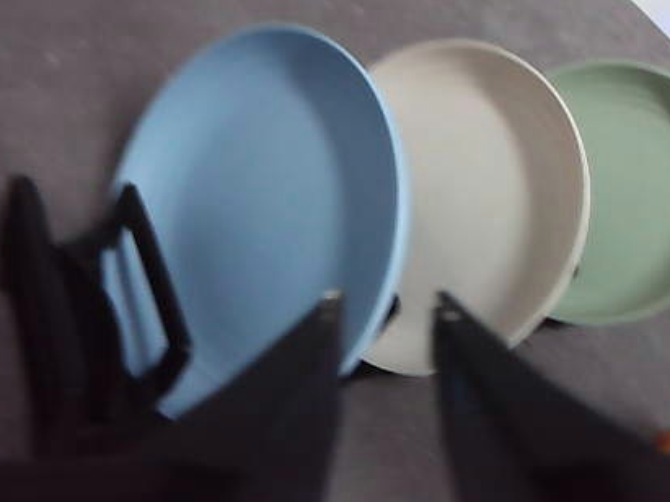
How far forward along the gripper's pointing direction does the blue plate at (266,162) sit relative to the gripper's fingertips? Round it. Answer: 0.25 meters
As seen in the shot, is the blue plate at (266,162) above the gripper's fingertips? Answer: yes
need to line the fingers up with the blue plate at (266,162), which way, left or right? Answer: left
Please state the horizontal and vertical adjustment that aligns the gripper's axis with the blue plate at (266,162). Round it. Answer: left by 0.06 meters, down by 0.06 meters
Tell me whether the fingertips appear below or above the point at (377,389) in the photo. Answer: above
